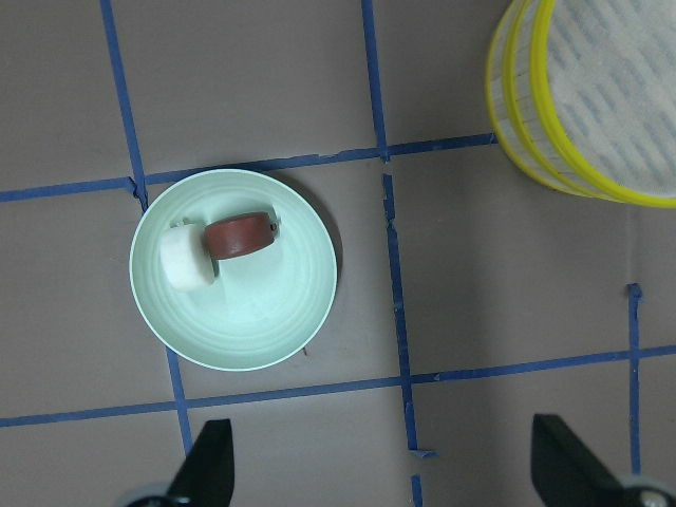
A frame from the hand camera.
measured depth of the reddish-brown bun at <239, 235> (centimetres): 44.8
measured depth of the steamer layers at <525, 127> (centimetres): 39.3
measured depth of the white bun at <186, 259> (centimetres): 45.4
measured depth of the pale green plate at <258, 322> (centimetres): 50.6
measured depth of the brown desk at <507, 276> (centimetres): 50.0
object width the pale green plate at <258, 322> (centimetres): 20.1
